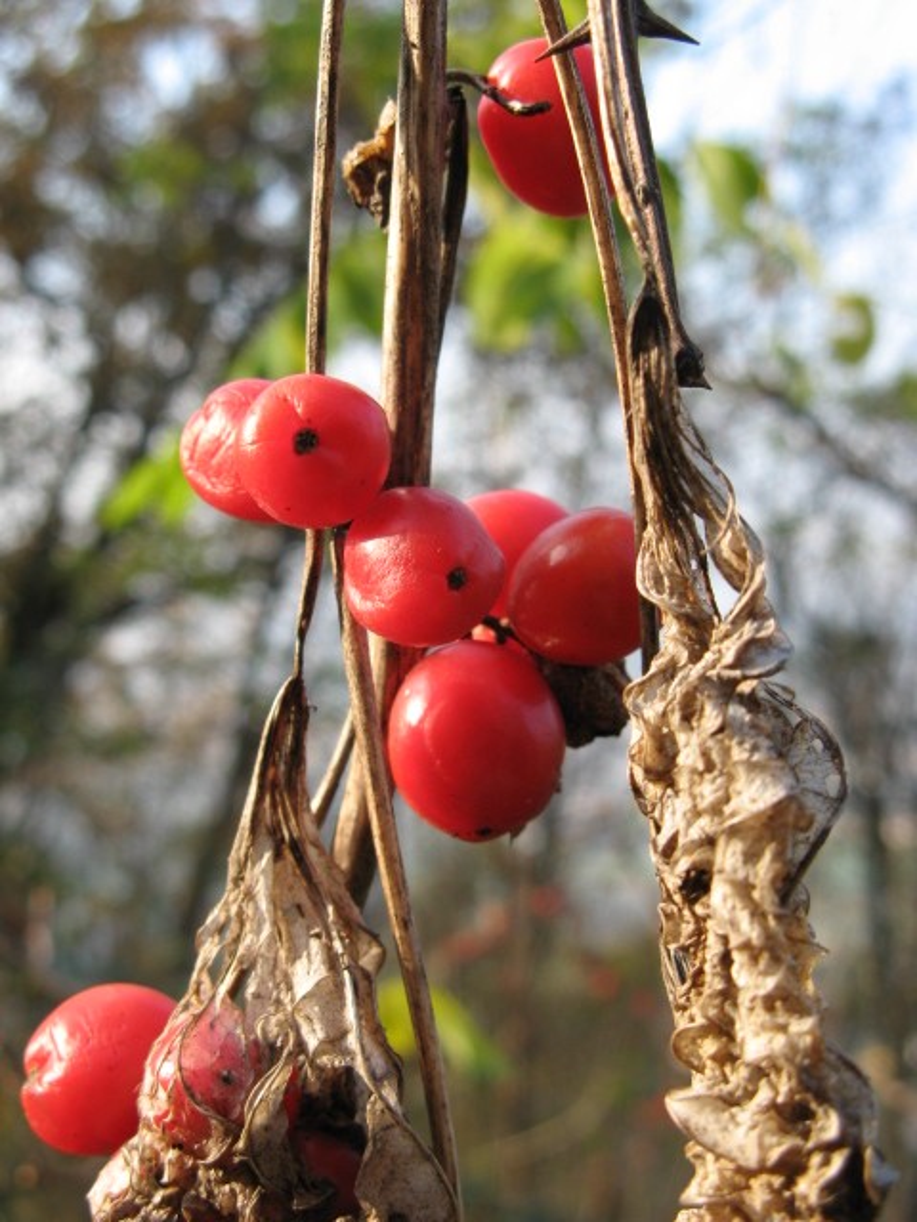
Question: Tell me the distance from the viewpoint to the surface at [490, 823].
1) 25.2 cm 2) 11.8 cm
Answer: 2

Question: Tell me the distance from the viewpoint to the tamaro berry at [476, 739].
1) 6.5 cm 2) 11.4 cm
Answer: 2

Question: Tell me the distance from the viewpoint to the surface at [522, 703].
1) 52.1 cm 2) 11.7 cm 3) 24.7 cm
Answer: 2

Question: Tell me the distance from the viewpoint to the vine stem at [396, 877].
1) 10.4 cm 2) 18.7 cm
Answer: 1

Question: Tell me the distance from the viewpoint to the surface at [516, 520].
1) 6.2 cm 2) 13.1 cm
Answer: 2

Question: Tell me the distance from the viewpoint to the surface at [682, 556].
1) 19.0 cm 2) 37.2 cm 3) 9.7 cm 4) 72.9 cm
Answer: 3

